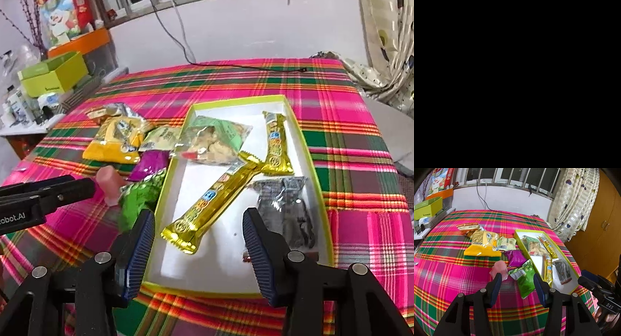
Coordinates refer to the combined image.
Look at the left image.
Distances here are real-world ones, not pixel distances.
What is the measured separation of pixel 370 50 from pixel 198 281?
794mm

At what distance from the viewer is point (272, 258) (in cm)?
8.1

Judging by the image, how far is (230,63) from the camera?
0.583 meters

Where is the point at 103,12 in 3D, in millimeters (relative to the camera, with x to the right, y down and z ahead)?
(-463, -705, 755)

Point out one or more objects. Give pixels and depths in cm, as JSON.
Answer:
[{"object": "dark packet", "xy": [289, 210], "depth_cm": 18.9}]

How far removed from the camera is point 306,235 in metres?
0.179

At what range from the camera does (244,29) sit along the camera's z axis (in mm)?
663

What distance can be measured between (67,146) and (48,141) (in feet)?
0.402

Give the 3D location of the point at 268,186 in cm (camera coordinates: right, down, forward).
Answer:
(5.8, 1.8, 20.2)

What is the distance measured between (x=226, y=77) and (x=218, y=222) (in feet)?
1.293

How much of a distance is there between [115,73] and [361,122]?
3.030 feet

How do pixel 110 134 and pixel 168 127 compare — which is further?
pixel 168 127

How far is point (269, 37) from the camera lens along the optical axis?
65.4 centimetres

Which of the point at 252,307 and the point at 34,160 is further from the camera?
the point at 34,160

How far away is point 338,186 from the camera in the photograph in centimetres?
22.0

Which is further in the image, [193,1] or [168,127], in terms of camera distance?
[193,1]

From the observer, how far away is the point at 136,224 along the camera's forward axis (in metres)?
0.101

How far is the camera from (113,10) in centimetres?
77.1
